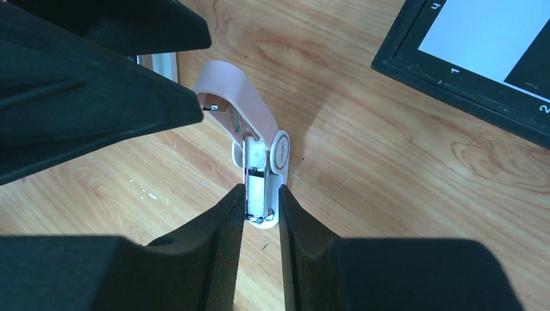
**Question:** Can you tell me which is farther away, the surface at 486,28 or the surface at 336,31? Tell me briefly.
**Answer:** the surface at 336,31

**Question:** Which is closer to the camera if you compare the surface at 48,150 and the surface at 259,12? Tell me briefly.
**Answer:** the surface at 48,150

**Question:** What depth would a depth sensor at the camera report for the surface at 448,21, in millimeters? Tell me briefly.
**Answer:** Roughly 118 mm.

